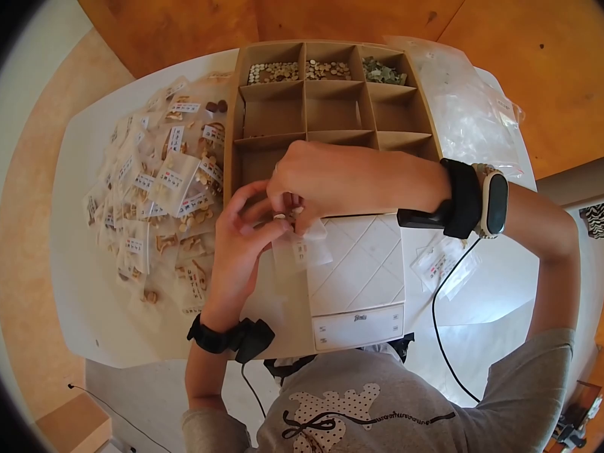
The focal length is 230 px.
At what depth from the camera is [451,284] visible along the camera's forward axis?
31.2 centimetres

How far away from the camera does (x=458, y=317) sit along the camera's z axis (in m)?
0.31

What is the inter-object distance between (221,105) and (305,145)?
0.792 feet

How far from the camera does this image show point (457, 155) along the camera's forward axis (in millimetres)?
321

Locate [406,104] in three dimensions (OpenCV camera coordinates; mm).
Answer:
(172, -206, 321)

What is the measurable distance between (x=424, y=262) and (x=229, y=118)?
0.35 m

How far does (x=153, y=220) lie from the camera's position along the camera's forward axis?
258mm

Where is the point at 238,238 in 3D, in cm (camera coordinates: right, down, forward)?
(-6.0, 1.2, 21.3)

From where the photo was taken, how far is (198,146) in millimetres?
271

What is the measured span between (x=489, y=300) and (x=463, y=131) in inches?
12.46

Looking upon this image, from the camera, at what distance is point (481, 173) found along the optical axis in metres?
0.13

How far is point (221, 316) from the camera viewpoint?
0.699 feet

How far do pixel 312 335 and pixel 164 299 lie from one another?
224 millimetres

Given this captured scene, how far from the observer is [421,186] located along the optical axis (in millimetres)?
144

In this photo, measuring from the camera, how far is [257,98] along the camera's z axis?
0.32 metres

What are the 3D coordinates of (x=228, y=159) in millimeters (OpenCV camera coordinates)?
(-92, -82, 268)

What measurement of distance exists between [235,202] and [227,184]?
39mm

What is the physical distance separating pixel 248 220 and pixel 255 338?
136mm
